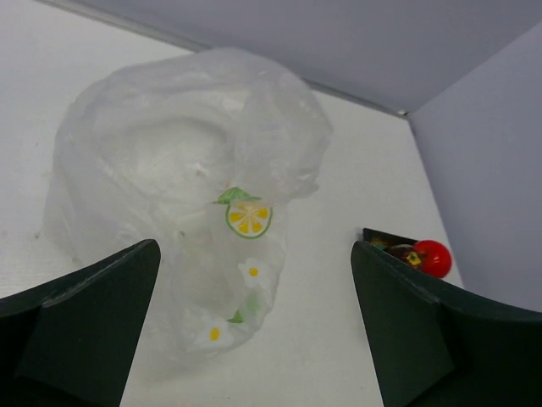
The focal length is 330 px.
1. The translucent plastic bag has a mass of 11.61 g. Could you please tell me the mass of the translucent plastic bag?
The translucent plastic bag has a mass of 11.61 g.
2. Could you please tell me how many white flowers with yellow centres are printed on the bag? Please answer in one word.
Two
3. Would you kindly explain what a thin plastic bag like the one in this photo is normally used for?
It is normally used for holding or carrying items.
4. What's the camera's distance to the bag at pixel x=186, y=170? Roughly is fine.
Depth: 519 mm.
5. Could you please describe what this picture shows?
A crumpled translucent plastic bag printed with a citrus slice and flowers lies on a white surface between two dark gripper fingers, with a shiny red object and some dark items near a pale wall on the right.
